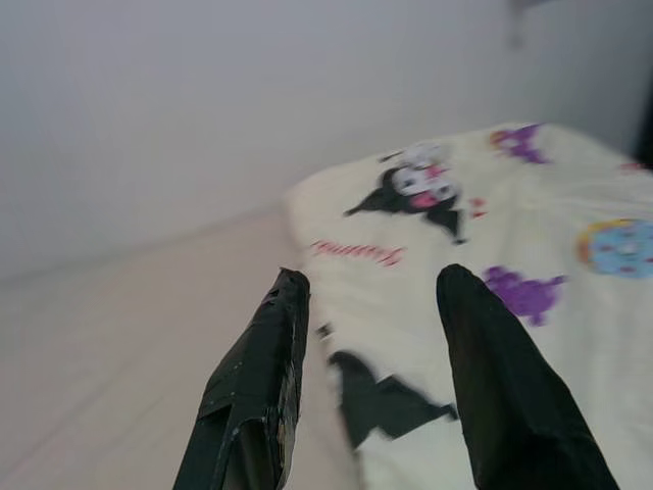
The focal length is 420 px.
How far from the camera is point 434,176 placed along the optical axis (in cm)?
80.2

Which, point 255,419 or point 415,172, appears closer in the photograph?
point 255,419

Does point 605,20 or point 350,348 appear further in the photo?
point 605,20

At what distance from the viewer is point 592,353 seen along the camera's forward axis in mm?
476

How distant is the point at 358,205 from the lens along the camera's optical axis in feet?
2.51

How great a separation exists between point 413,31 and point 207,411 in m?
0.91

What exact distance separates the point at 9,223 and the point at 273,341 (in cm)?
98.5

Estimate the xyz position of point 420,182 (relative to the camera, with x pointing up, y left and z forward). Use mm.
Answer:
(116, -168, 793)

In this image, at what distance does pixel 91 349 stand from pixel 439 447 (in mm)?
633

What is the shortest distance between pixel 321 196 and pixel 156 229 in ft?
1.22

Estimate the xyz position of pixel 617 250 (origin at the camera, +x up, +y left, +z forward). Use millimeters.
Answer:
(-10, -411, 602)

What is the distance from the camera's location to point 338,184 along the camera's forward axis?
0.82 m

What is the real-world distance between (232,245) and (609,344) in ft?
2.17

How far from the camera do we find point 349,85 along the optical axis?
2.793 feet

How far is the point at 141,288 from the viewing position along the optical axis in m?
0.83

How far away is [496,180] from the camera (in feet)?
2.60

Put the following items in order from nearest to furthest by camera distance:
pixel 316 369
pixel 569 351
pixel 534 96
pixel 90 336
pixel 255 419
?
pixel 255 419
pixel 569 351
pixel 316 369
pixel 90 336
pixel 534 96

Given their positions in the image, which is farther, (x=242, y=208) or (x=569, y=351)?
(x=242, y=208)

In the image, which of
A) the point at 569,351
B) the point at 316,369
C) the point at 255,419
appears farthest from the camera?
the point at 316,369

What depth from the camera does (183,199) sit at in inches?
34.43

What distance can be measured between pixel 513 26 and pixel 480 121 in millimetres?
199

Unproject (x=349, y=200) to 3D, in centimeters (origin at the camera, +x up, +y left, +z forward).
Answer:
(8.0, -3.2, 78.1)

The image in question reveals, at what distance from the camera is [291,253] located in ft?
2.66
